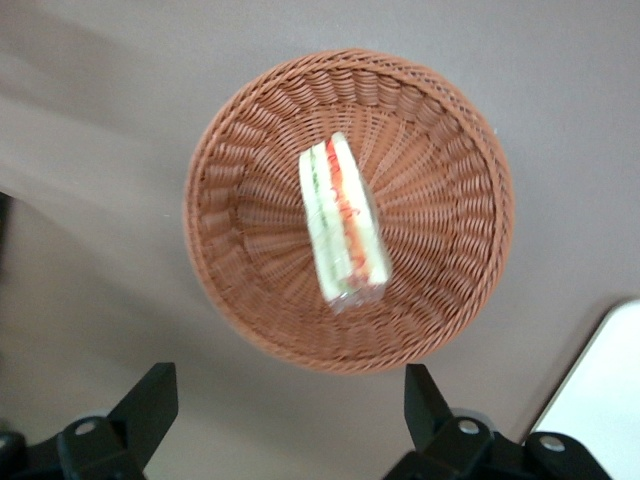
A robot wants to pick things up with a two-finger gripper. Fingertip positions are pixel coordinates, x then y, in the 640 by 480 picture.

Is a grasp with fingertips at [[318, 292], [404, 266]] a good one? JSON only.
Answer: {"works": true}

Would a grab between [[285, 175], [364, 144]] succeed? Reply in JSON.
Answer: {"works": false, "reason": "off_balance"}

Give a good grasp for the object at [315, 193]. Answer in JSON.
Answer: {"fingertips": [[301, 258], [393, 229]]}

